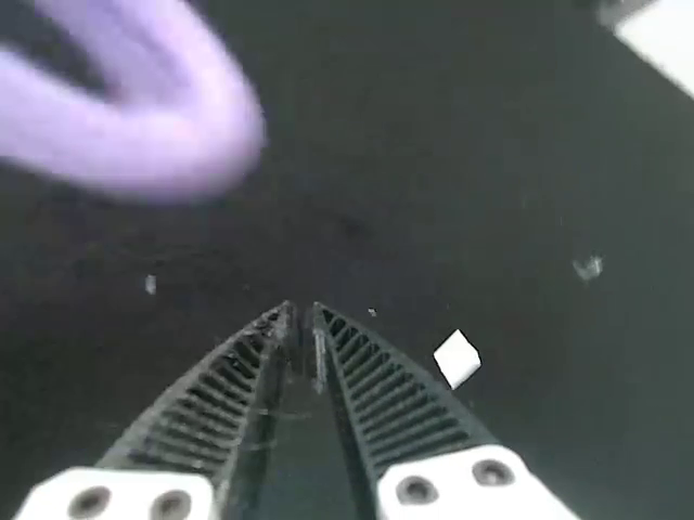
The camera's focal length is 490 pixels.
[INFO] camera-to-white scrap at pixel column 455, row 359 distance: 28 centimetres.
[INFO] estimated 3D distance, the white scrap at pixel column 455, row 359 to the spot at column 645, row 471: 15 centimetres.
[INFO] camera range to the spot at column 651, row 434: 31 centimetres.
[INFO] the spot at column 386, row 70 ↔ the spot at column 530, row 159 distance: 11 centimetres.
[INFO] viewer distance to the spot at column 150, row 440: 9 centimetres.
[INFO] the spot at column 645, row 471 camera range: 31 centimetres.
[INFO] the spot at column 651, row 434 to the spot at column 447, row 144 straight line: 23 centimetres.
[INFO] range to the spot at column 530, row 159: 32 centimetres.
